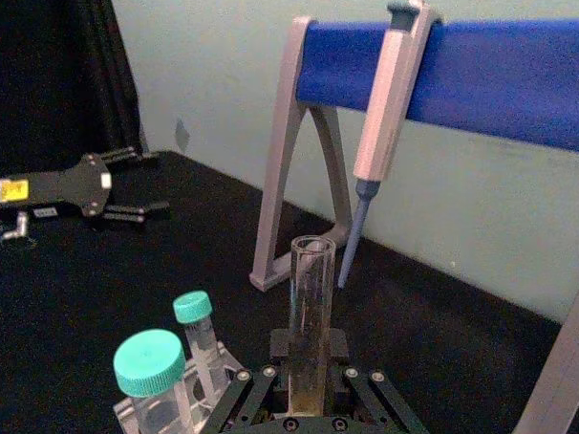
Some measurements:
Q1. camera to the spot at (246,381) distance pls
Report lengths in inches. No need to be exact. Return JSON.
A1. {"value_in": 5}

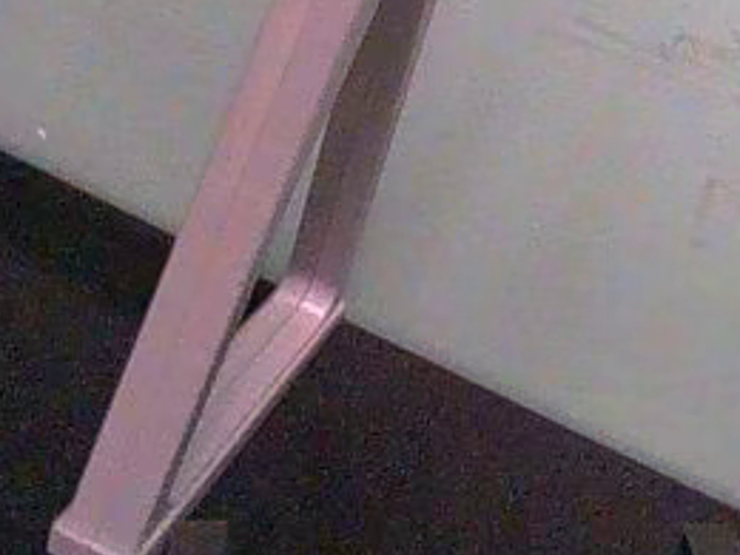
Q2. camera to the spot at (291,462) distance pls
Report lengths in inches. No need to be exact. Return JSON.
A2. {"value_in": 15}

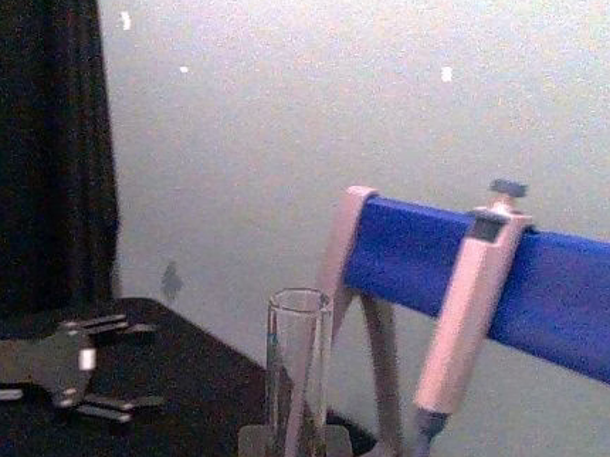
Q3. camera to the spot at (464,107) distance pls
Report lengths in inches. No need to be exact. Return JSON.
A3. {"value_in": 19}

